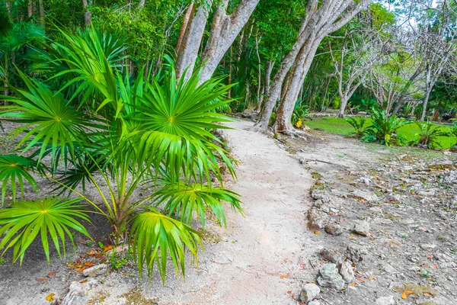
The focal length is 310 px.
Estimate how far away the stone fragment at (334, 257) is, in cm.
297.6
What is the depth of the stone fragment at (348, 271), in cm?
271.1
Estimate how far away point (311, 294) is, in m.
2.46
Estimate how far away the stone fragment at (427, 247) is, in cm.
336.3
